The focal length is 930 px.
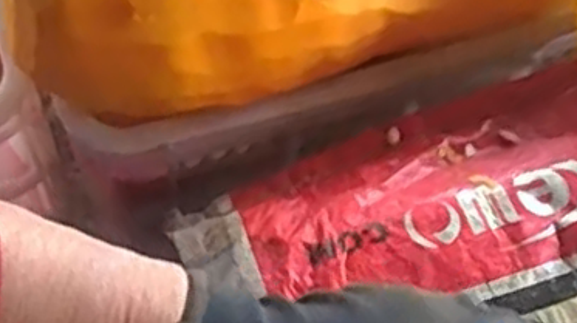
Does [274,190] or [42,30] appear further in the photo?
[274,190]

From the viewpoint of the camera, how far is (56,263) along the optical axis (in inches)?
12.11

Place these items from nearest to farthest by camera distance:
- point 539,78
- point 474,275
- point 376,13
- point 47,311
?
point 47,311 < point 474,275 < point 376,13 < point 539,78

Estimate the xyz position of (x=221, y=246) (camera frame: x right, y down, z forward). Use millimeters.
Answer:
(-34, 44, 478)

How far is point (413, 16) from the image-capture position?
52.8cm

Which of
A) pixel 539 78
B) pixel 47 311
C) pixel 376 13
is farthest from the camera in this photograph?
pixel 539 78

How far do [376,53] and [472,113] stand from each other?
0.218ft

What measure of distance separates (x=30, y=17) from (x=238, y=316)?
0.205m

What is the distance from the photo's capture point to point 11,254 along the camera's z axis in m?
0.302

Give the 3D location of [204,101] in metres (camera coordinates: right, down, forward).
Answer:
(-0.045, -0.032, 0.494)

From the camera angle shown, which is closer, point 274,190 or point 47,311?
point 47,311

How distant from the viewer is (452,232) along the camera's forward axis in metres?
0.460

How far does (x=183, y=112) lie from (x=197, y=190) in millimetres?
92

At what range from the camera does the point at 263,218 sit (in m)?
0.482

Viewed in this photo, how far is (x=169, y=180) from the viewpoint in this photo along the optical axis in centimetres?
57.3

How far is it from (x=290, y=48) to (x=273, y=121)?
66 millimetres

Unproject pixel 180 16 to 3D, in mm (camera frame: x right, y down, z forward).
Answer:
(-52, -70, 448)

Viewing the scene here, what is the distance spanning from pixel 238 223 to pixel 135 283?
0.169m

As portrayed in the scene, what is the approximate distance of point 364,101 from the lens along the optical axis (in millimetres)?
554

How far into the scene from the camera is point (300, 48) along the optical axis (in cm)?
48.0

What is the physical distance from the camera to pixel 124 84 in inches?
18.42

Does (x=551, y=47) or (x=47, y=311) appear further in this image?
(x=551, y=47)

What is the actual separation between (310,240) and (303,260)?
0.044ft
